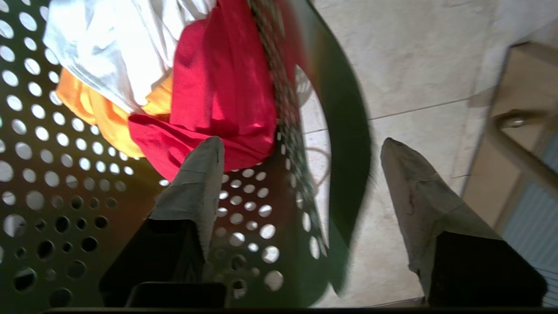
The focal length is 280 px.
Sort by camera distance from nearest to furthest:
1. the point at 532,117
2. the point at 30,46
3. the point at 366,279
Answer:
the point at 30,46 → the point at 532,117 → the point at 366,279

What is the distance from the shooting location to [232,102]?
1.134ft

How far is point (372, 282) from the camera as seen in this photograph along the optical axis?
2.666ft

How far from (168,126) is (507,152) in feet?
1.541

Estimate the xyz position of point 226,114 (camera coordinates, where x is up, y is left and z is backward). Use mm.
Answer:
(54, 66, -351)

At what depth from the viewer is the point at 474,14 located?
420 mm

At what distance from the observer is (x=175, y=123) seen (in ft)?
1.131

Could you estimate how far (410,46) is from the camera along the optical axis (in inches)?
17.33

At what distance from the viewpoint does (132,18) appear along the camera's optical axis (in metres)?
0.313

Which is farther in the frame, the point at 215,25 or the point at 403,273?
the point at 403,273

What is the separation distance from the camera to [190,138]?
0.354m

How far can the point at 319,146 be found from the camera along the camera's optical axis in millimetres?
530

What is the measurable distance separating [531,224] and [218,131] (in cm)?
55.1

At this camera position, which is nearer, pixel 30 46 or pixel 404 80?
pixel 30 46

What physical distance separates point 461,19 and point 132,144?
0.510 m

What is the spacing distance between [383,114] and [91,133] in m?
0.460

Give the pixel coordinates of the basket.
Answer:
(66, 196)

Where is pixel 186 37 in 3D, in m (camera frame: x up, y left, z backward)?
(0.135, 0.104, -0.315)
